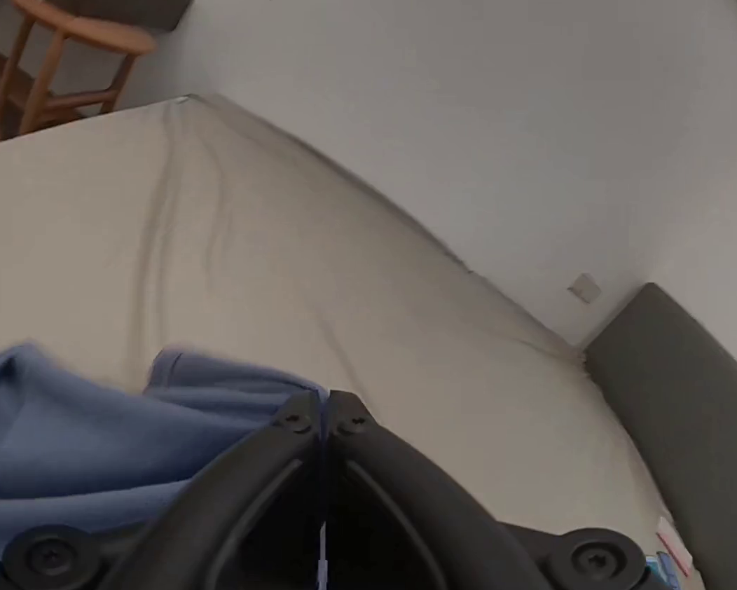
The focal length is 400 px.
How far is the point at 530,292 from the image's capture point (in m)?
1.657

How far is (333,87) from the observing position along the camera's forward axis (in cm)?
122.2

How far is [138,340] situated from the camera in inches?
14.68

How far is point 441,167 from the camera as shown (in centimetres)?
137.7

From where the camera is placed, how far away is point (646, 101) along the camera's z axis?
48.52 inches

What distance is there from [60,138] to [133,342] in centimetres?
41.1

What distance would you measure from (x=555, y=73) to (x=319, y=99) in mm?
871

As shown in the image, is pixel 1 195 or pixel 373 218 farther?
pixel 373 218

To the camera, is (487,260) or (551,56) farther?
(487,260)

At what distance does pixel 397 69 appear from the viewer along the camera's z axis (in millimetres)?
1194

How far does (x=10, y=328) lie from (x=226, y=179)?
0.582 metres

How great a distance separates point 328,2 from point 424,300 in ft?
3.319

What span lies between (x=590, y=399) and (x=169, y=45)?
2011 millimetres

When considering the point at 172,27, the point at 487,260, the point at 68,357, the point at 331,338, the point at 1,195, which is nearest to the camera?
the point at 68,357

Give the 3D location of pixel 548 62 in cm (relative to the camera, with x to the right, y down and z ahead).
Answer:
(67.5, -79.7, 117.2)

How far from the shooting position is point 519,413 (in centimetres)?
86.1

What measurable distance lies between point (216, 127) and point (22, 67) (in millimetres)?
1183

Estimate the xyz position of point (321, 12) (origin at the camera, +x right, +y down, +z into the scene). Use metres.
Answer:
(-0.141, -0.928, 1.085)

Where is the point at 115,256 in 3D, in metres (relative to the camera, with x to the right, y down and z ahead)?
(-0.309, -0.037, 0.422)

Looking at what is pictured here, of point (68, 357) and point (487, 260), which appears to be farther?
point (487, 260)

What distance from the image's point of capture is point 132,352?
35.7cm

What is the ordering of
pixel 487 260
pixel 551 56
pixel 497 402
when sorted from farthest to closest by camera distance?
pixel 487 260 > pixel 551 56 > pixel 497 402

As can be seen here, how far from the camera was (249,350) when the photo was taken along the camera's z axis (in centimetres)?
48.3
